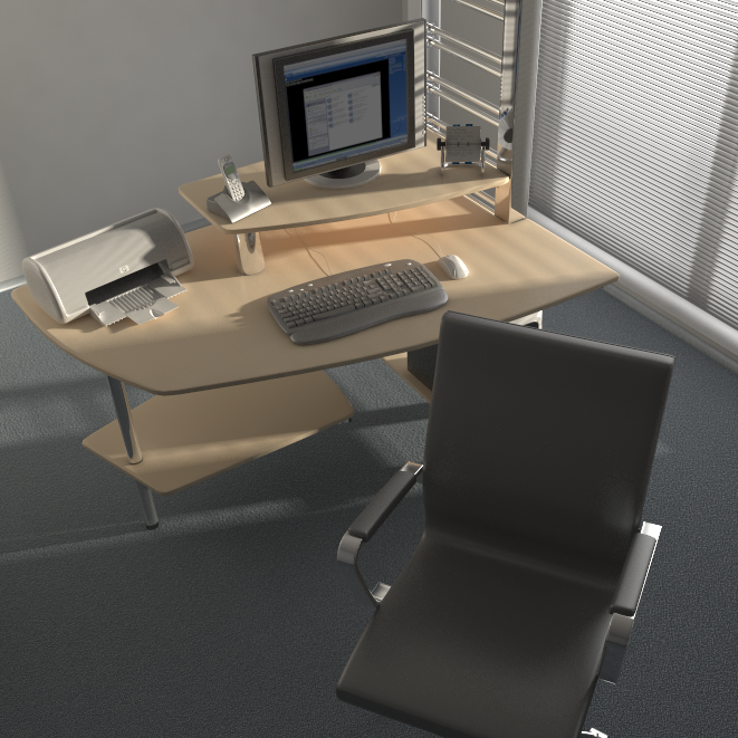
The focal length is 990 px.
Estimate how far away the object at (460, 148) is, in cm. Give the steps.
Edges: (438, 148), (490, 148)
True span ≈ 15.4 cm
Apparent span = 490 − 438 = 52 px
Distance from the camera = focal length × true span ÷ apparent span = 990 × 15.4 ÷ 52 = 293.2 cm
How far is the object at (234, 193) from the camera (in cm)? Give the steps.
Edges: (219, 158), (266, 207)
True span ≈ 19.2 cm
Apparent span = √((266 − 219)² + (207 − 158)²) = 68 px
Distance from the camera = focal length × true span ÷ apparent span = 990 × 19.2 ÷ 68 = 279.5 cm
